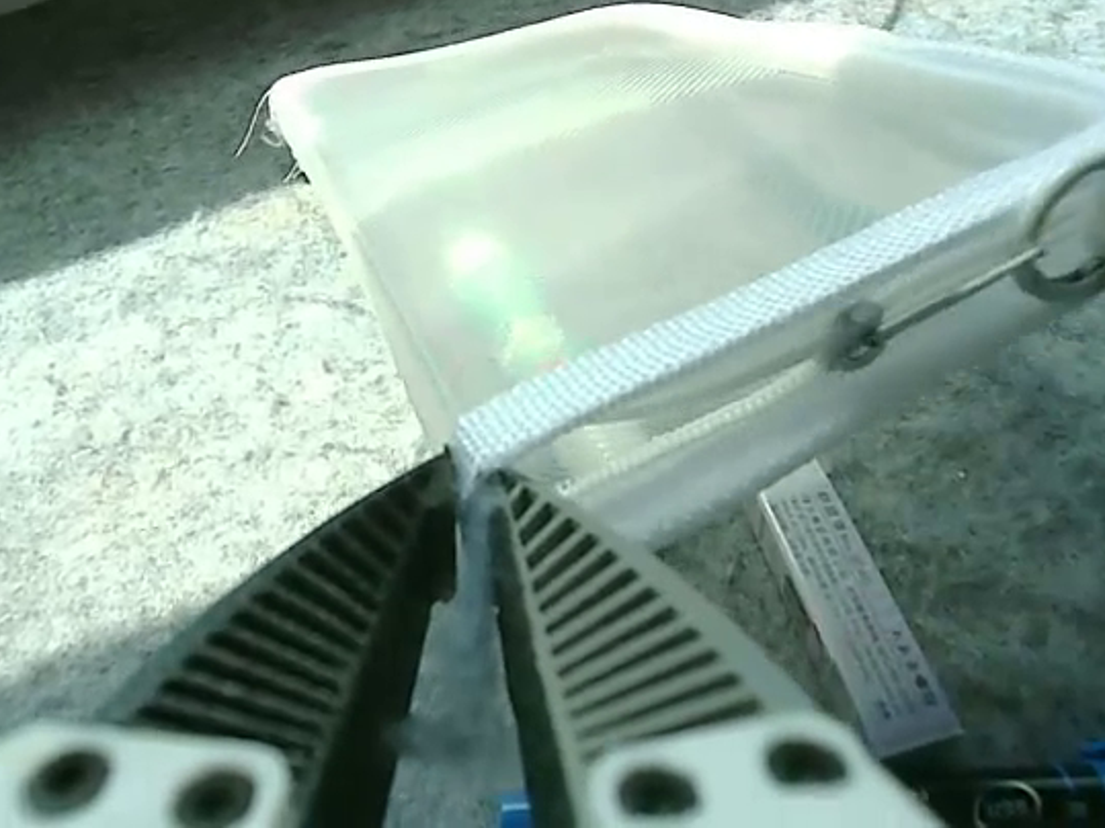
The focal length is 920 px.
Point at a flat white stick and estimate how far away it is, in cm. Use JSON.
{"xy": [845, 605], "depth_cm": 18.9}
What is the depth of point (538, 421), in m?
0.134
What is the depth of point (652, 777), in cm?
7.7
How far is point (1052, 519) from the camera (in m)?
0.194
